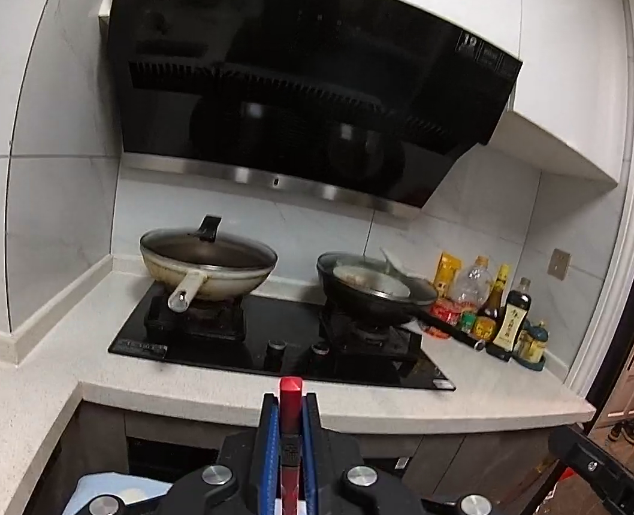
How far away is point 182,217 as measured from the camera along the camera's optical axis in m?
1.043

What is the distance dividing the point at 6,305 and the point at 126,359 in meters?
0.249

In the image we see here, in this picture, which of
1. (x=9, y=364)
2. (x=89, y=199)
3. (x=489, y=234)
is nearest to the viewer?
(x=9, y=364)

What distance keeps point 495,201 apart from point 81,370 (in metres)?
1.343

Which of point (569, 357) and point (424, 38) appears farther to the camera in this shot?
point (569, 357)

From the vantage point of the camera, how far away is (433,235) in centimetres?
121.4

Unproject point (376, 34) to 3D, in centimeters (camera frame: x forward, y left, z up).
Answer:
(65.0, -12.7, 46.1)

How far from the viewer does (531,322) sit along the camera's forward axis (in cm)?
112.7

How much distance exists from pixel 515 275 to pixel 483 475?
2.690 feet

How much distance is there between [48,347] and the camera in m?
0.548

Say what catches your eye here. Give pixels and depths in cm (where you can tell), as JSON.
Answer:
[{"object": "red chopstick", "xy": [290, 458], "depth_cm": 10.5}, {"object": "black hob", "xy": [289, 338]}]

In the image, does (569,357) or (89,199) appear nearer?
(89,199)

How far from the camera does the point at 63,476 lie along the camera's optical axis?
15.28 inches

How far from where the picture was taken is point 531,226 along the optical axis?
4.171 ft

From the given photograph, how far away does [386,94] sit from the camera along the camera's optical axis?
0.746 m

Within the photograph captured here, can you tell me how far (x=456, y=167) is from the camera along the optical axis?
1173 millimetres

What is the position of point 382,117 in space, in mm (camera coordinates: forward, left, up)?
(855, -164, 348)

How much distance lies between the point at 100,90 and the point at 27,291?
48.7 cm
